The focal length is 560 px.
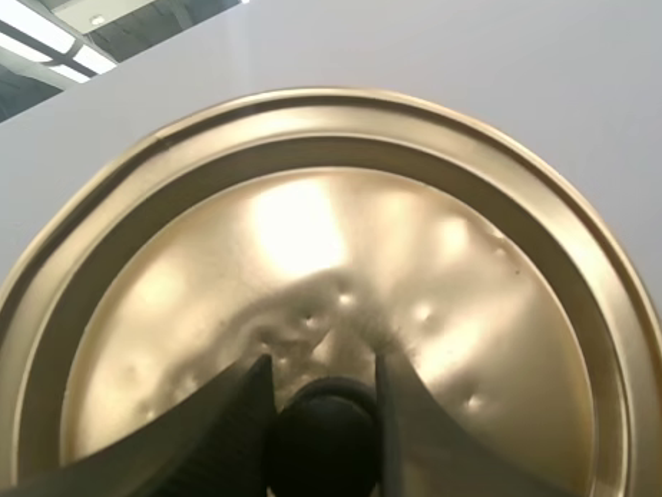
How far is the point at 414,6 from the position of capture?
27.7 centimetres

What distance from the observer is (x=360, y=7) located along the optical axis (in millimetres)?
279

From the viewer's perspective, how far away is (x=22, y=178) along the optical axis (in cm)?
26.5

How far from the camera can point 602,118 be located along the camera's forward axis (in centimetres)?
26.0

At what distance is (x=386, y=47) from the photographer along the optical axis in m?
0.27

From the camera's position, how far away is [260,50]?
0.28m

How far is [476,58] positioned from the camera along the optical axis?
10.64 inches

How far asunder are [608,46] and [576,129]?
50 millimetres

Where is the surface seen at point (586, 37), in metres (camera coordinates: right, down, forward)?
(0.130, -0.107, 0.269)

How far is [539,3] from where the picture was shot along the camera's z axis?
0.901ft

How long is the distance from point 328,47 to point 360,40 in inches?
0.64

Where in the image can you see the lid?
[490, 290]

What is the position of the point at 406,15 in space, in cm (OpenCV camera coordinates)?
(3.8, -11.8, 27.7)
